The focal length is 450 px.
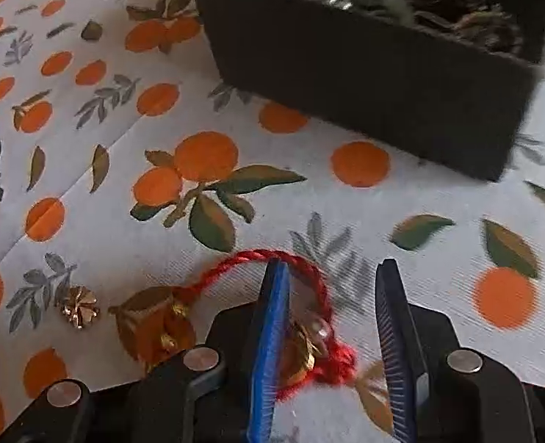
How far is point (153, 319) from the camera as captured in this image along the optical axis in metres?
0.147

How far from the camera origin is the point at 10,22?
27.6cm

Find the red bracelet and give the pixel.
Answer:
[260, 263]

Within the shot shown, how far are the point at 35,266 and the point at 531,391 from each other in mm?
172

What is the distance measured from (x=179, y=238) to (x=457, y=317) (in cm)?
9.8

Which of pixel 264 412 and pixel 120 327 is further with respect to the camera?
pixel 120 327

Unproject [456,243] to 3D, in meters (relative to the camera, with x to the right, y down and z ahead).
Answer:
(0.061, 0.008, 0.142)

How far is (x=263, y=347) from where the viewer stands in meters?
0.087

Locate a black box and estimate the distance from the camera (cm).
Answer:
(377, 28), 12.1 cm

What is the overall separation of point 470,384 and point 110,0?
0.292 meters

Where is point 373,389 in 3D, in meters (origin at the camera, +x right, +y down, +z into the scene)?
(0.028, 0.050, 0.125)

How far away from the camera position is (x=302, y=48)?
0.148 m

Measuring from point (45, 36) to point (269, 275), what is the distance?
24.2cm

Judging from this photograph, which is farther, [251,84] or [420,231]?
[251,84]

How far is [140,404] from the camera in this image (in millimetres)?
71

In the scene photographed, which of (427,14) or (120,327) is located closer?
(120,327)

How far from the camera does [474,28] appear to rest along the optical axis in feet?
0.549

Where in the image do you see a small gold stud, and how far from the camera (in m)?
(81, 306), 0.151 m

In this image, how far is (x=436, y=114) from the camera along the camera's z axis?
0.137 m

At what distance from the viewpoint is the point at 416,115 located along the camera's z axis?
14.3cm
